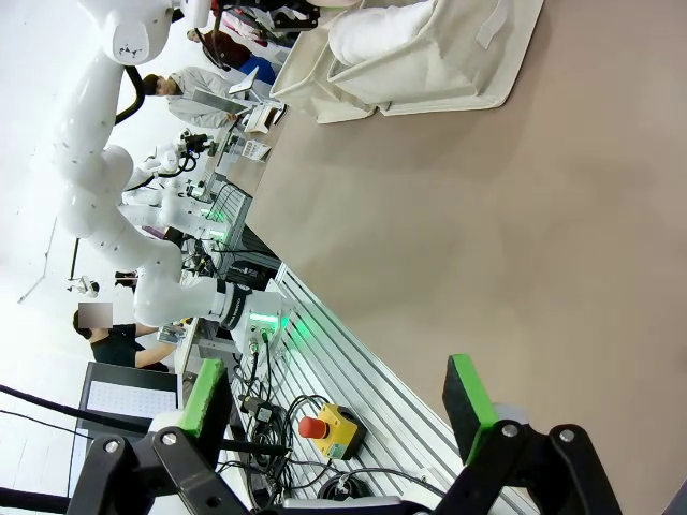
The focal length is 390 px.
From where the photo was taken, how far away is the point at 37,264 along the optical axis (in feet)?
12.87

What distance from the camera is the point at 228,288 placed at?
1010 mm

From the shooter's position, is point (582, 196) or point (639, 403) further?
point (582, 196)

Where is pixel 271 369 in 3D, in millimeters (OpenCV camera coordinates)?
(-196, 277, 1000)

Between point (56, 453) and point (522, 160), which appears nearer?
point (522, 160)

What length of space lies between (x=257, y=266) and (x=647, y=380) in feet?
6.71

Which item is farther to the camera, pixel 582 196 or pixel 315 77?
pixel 315 77

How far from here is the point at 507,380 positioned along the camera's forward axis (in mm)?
300

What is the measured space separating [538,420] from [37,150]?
18.809 feet

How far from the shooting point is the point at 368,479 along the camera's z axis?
0.58 meters

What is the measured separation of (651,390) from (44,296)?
5.55m

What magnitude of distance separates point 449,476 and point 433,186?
0.39 meters

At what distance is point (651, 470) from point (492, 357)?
0.17 m

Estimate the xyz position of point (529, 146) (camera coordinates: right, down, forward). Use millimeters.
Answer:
(186, -119, 349)

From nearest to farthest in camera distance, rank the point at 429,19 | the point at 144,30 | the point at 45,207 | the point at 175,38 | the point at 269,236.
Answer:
the point at 429,19, the point at 144,30, the point at 269,236, the point at 45,207, the point at 175,38

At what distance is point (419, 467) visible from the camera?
0.51 meters

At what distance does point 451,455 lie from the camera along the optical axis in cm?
47.9

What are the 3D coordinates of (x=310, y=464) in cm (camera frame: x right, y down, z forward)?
(-6.9, 40.5, 72.3)

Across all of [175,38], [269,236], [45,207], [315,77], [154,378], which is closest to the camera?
[315,77]

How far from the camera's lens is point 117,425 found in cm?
58.7

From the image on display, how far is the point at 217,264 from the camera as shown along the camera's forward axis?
2101 mm

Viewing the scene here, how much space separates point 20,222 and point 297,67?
16.550 feet

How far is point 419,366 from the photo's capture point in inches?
15.45
